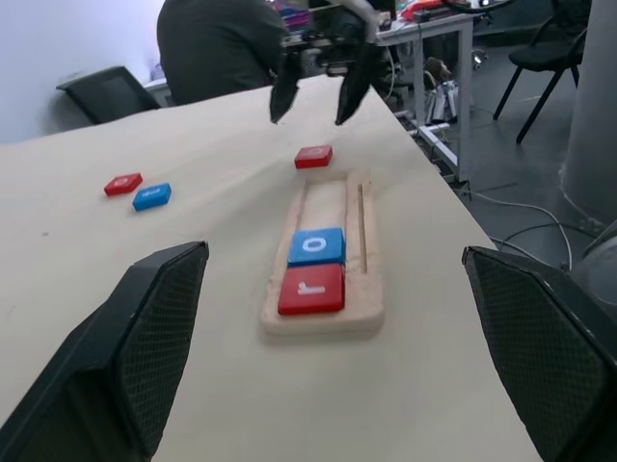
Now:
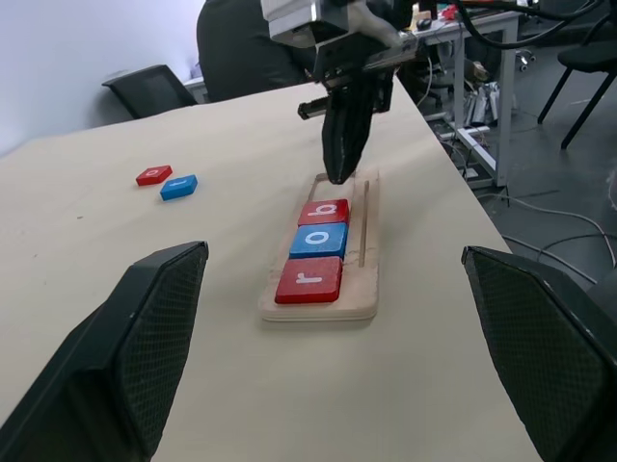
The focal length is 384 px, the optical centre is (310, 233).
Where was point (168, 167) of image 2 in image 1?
[138, 176]
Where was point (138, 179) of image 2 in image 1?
[106, 189]
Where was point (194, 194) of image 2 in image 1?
[169, 204]
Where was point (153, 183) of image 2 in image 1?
[123, 193]
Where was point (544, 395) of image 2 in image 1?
on the gripper
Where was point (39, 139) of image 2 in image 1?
out of view
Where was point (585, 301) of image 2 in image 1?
on the gripper
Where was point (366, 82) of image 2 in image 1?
moved
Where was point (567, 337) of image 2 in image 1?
on the gripper
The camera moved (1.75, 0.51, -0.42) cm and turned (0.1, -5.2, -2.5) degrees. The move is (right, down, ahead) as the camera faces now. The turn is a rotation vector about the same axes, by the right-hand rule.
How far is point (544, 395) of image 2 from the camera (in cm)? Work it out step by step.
Same point in image 1: it moves with the camera, so can't triangulate
Estimated depth ≈ 6.8 cm
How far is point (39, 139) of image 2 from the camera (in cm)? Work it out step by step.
Same point in image 1: out of view, so can't triangulate
Estimated depth ≈ 82.9 cm
